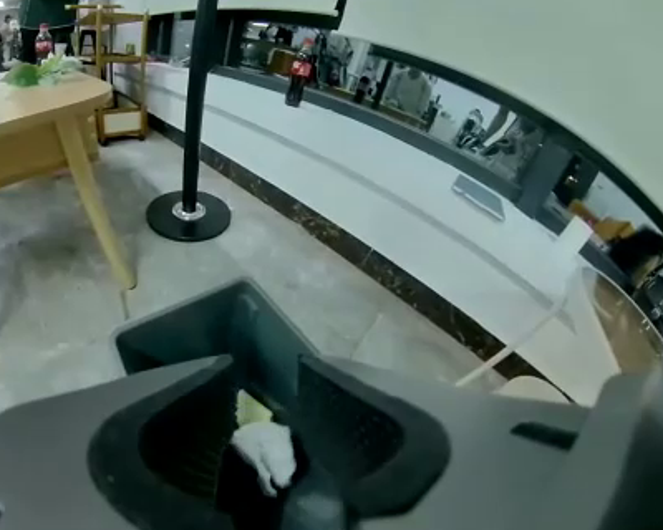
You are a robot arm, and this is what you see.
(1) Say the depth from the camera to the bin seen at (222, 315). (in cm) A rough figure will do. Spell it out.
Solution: Thirty centimetres.
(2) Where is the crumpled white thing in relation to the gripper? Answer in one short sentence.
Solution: The crumpled white thing is between the gripper's jaws.
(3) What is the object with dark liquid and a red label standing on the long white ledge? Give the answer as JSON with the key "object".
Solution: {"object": "bottle of cola"}
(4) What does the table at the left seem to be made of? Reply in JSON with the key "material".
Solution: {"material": "wood"}
